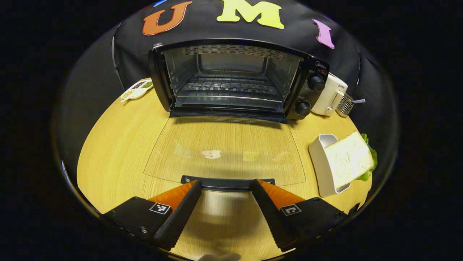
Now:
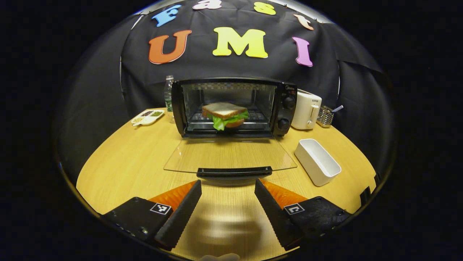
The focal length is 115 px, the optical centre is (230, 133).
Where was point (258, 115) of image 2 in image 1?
[269, 89]
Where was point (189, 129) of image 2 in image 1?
[178, 104]
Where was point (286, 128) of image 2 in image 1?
[305, 114]
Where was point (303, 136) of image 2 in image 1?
[319, 123]
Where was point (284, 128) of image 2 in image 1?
[302, 114]
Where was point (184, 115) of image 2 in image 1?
[168, 88]
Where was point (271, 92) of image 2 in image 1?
[292, 65]
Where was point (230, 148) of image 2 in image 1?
[229, 133]
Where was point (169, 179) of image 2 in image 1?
[153, 174]
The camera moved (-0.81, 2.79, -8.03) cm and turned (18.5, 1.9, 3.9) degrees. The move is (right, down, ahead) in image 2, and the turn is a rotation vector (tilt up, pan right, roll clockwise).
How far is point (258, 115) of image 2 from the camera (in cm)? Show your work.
Same point in image 1: (269, 89)
Lens distortion: too large to triangulate
Depth by eye ≈ 36.5 cm
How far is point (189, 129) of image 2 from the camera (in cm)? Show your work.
Same point in image 1: (178, 104)
Lens distortion: too large to triangulate
Depth by eye ≈ 32.1 cm
